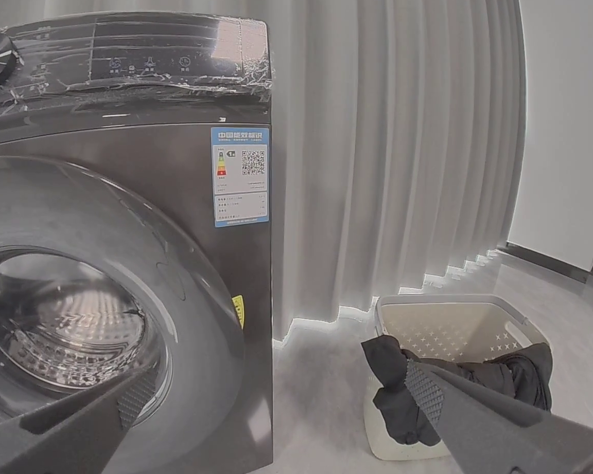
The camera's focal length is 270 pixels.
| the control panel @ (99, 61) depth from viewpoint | 18.2 centimetres |
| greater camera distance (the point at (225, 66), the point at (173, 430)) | the point at (173, 430) |
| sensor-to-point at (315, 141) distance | 85.4 centimetres |
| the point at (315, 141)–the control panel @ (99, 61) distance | 73.1 centimetres |
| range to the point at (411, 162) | 104.3 centimetres |
